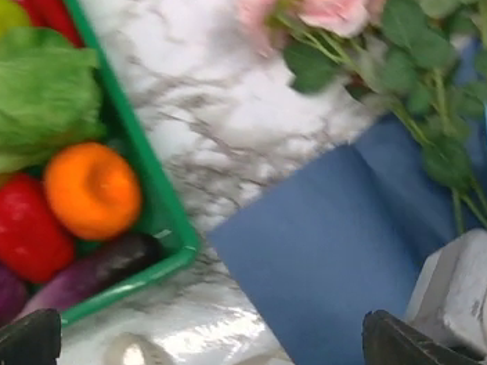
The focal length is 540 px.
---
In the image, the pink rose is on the right.
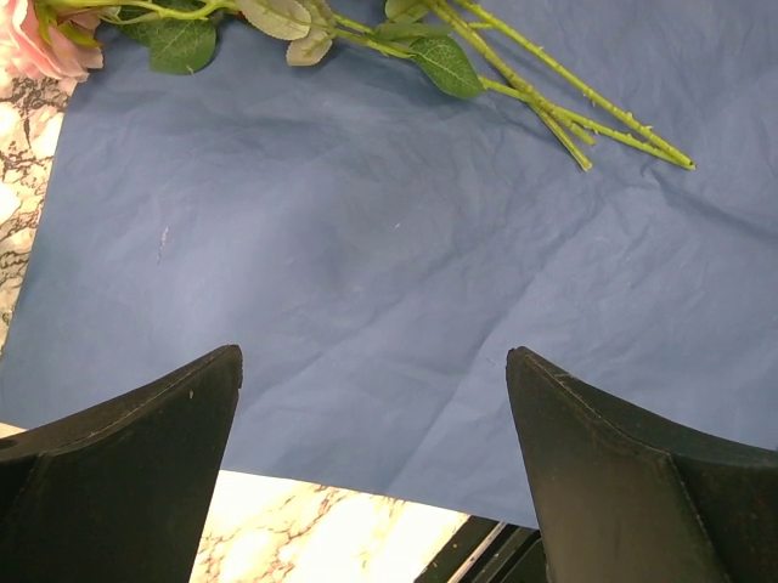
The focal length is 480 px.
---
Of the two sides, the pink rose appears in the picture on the left.
